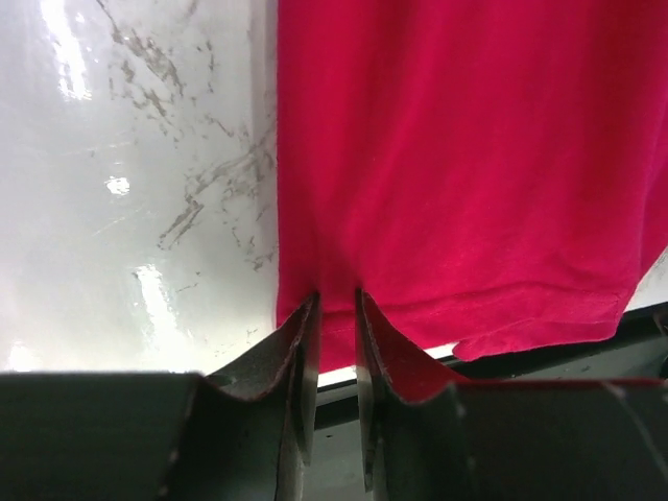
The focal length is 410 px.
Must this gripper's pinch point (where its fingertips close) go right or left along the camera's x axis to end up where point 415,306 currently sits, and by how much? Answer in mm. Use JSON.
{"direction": "right", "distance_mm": 32}

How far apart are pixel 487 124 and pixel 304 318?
0.08 metres

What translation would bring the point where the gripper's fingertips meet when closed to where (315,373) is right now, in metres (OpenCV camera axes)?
(-0.007, 0.027, 0.004)

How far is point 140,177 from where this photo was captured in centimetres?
10.5

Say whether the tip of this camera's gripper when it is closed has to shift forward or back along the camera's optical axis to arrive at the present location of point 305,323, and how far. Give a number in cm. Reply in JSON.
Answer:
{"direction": "back", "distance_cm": 3.5}

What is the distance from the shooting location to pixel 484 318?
0.588 feet

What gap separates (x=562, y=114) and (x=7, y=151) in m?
0.16

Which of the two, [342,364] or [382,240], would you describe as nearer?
[382,240]

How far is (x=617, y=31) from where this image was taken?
0.12 m

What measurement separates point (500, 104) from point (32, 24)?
0.12m

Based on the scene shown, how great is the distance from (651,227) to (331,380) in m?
0.16

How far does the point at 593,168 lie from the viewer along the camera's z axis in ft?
0.49

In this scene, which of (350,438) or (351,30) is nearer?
(351,30)

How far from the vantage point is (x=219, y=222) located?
12.0 centimetres

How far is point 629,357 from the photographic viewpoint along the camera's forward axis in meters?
0.28

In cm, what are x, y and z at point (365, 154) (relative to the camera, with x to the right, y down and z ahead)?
(0.8, -2.8, 11.9)

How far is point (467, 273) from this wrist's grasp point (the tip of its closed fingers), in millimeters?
54

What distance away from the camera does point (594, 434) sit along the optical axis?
0.03 meters

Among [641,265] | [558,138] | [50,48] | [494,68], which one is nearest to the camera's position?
[50,48]

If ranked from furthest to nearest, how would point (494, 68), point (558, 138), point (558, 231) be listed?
1. point (558, 231)
2. point (558, 138)
3. point (494, 68)

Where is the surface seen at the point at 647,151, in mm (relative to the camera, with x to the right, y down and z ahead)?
(111, -36, 145)

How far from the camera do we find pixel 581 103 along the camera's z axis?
0.13 m

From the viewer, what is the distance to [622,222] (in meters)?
0.16

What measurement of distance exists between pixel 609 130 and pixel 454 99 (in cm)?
6.4

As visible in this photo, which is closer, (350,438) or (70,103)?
(70,103)

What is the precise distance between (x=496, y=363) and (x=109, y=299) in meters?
0.21

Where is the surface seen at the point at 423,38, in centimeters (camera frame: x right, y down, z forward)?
(2.1, -5.4, 10.2)
